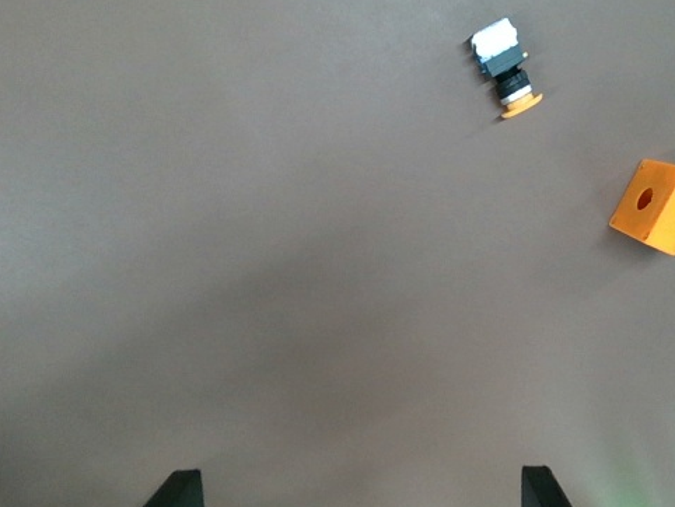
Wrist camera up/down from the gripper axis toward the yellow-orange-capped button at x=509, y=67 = up
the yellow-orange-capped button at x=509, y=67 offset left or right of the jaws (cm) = 11 to the right
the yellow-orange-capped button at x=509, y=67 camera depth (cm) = 46
